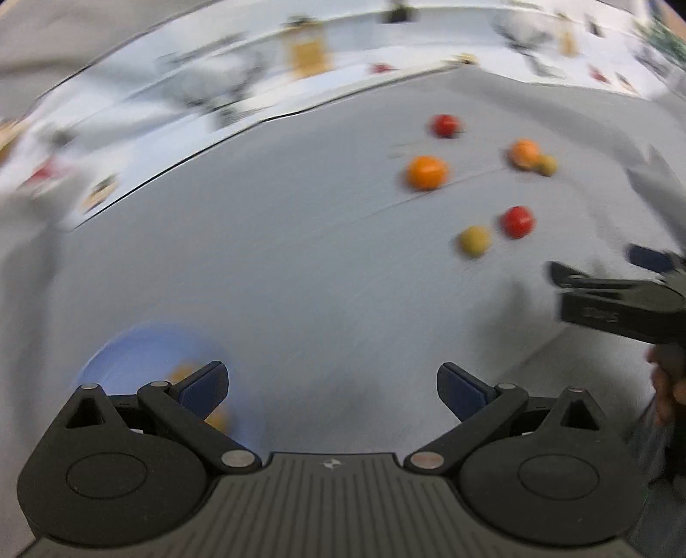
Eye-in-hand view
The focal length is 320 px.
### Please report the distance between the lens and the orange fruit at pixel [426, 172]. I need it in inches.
11.8 inches

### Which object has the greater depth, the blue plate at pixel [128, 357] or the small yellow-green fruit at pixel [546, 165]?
The small yellow-green fruit

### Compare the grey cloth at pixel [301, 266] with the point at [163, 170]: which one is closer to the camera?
The grey cloth at pixel [301, 266]

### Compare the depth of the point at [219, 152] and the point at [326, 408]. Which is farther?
The point at [219, 152]

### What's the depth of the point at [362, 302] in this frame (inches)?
10.2 inches

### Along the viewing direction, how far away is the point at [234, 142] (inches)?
15.1 inches

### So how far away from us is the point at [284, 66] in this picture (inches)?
17.0 inches

